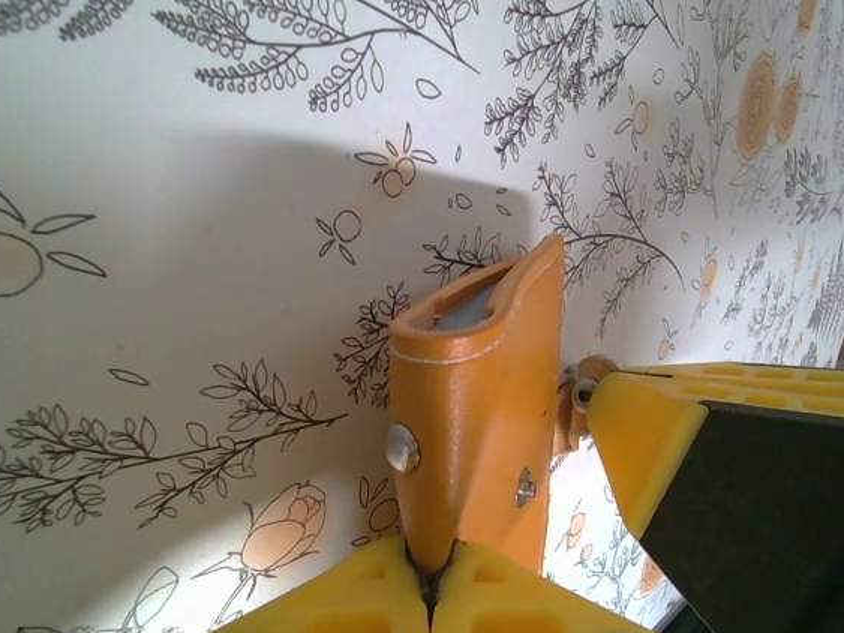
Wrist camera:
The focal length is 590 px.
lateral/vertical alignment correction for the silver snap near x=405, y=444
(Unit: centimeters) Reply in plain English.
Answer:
To center the silver snap near x=405, y=444 on the tool axis, the gripper moves 0.3 cm left and 2.9 cm up.
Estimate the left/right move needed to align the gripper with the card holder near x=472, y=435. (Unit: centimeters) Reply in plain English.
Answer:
The side-to-side move that centers the gripper on the card holder near x=472, y=435 is 0.6 cm right.
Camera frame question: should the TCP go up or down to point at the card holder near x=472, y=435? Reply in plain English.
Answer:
In the gripper's camera frame, the direction toward the card holder near x=472, y=435 is up.
